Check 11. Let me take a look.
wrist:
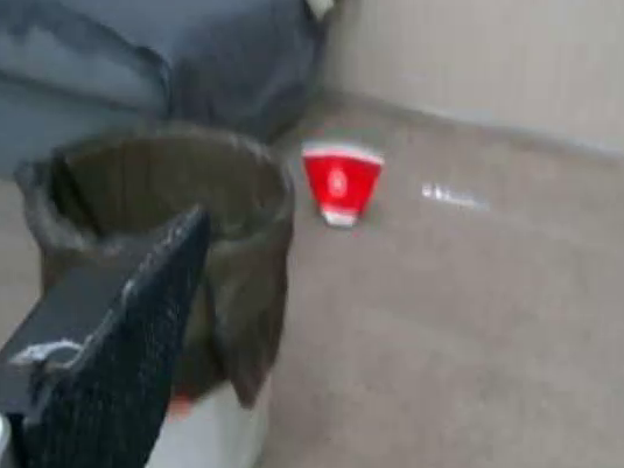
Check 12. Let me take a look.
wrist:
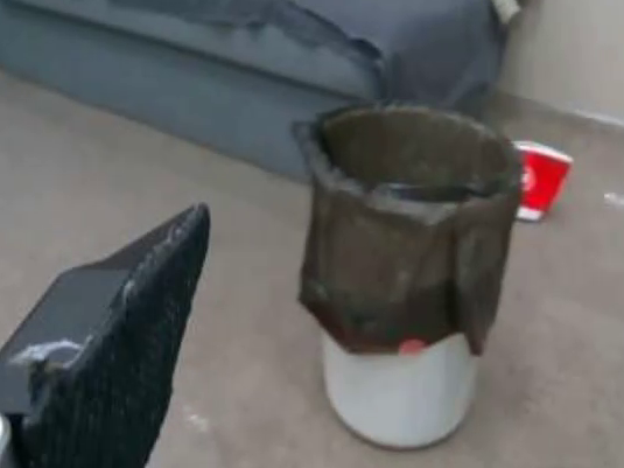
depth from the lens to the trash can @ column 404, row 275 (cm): 55.2
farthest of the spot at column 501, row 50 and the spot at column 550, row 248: spot at column 501, row 50
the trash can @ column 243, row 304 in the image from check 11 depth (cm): 53.6
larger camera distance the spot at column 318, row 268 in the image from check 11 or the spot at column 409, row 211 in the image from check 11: spot at column 409, row 211 in the image from check 11
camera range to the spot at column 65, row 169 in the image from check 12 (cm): 124.7
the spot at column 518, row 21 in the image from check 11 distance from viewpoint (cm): 142.8
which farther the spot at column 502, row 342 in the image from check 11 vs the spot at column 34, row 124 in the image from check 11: spot at column 34, row 124 in the image from check 11
